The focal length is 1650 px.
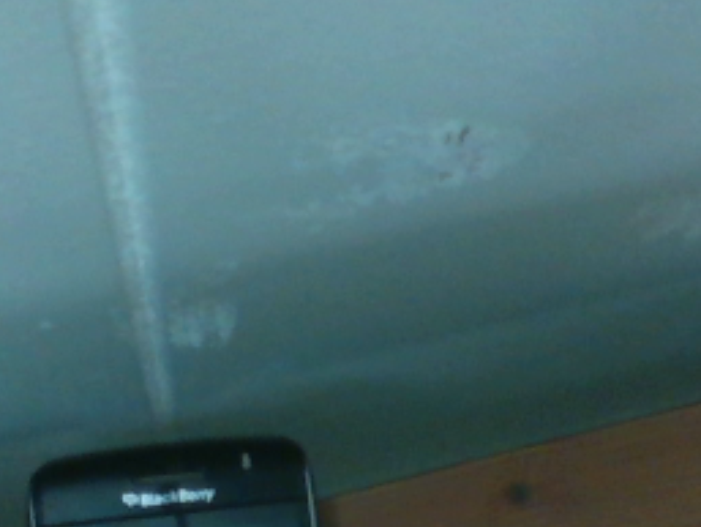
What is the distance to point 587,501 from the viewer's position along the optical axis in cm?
34.9

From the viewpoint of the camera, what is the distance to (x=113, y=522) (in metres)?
0.332

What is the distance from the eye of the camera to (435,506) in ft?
1.138

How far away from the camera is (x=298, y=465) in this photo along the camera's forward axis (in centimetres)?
34.2

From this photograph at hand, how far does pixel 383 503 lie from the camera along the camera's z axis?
0.347 m
